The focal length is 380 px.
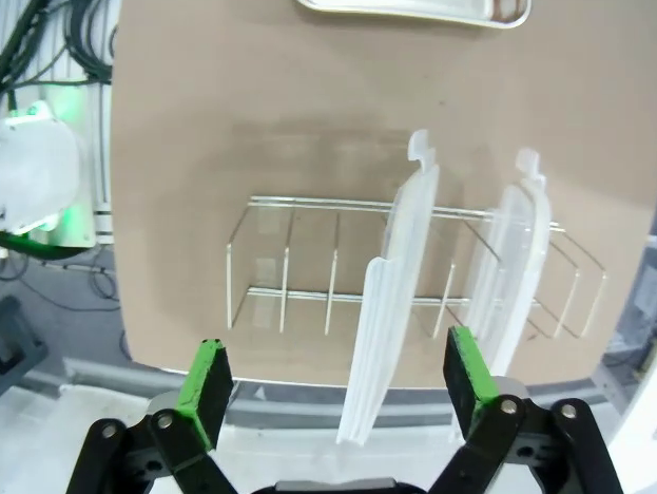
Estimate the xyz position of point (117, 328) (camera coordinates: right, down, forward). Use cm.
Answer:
(-84.7, 32.4, 136.1)

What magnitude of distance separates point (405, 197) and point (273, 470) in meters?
1.45

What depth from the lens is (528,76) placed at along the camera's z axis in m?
0.29

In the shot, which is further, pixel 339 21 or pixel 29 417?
pixel 29 417

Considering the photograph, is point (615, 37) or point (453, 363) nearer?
point (453, 363)

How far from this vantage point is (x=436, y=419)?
1.50 m

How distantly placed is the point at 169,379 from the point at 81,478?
1.56 metres

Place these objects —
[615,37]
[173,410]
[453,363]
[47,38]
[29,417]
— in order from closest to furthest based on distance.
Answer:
[173,410], [453,363], [615,37], [47,38], [29,417]

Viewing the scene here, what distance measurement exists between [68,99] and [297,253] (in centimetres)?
38.6

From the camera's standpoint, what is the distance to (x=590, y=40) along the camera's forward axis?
0.909ft

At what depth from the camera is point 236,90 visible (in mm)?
297

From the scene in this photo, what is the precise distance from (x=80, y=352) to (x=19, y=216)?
1.37m

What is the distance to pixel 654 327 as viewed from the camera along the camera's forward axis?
4.537 feet

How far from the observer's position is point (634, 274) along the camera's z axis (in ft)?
1.22

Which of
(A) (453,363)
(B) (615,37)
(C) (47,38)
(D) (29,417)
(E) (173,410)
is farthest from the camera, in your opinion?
(D) (29,417)

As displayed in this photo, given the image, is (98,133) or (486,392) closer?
(486,392)

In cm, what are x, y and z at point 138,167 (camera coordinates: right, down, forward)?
(-17.2, -7.3, 31.6)

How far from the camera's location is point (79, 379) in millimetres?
1415

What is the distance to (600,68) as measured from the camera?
11.30 inches

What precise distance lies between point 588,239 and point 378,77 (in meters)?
0.28

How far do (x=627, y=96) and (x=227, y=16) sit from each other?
0.40 meters

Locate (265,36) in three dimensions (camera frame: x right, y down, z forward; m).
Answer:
(-0.052, -0.173, 0.281)

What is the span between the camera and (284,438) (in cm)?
144.9
